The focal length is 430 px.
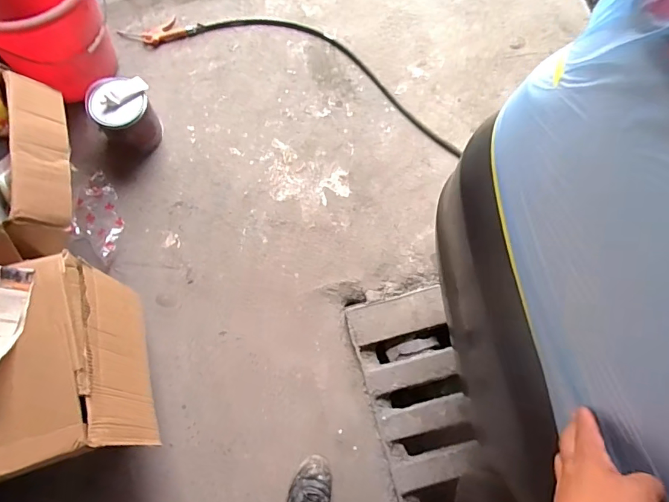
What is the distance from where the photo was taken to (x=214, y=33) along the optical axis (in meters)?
1.484

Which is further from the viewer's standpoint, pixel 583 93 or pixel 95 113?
pixel 95 113

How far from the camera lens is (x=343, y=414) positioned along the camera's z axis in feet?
3.800

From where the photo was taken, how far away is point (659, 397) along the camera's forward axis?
383 mm

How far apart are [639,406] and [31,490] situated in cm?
127.0

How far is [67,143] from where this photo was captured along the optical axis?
3.402 feet

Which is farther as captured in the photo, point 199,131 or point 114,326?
point 199,131

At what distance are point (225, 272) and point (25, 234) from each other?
0.510 meters

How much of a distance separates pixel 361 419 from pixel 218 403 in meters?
0.383

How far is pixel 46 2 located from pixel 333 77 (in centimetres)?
85.9

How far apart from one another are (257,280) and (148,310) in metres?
0.315

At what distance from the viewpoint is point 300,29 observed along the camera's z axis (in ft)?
4.933

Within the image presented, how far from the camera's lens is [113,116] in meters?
1.161

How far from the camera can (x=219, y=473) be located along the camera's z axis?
1.081 meters

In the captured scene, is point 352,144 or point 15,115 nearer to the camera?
point 15,115

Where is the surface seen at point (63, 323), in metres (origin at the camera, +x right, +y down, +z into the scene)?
(-0.551, 0.148, 0.831)

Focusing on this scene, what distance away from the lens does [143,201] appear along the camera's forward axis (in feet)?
4.186

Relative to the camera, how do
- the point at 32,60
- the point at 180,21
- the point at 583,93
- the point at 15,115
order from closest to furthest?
the point at 583,93 → the point at 15,115 → the point at 32,60 → the point at 180,21

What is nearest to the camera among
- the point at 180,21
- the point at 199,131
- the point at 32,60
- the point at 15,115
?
the point at 15,115

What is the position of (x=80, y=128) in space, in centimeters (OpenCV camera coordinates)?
(-78.4, -37.7, 126.8)

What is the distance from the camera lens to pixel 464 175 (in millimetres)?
661

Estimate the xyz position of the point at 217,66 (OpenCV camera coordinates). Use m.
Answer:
(-0.399, -0.627, 1.441)

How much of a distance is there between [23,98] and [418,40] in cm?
121.4
